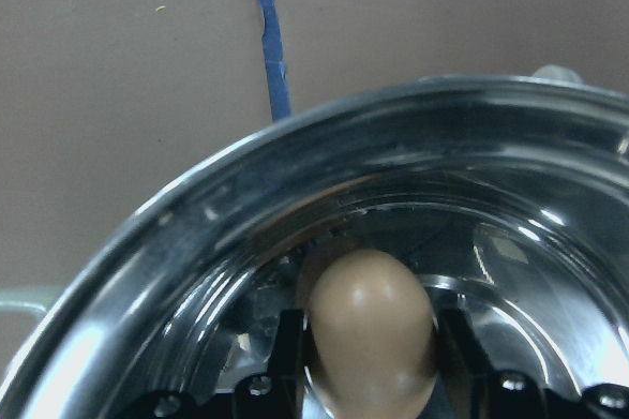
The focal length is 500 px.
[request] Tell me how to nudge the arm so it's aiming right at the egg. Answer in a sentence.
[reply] Pointing the fingers straight at the egg calls for a shift of 0.2cm to the left and 1.7cm up.
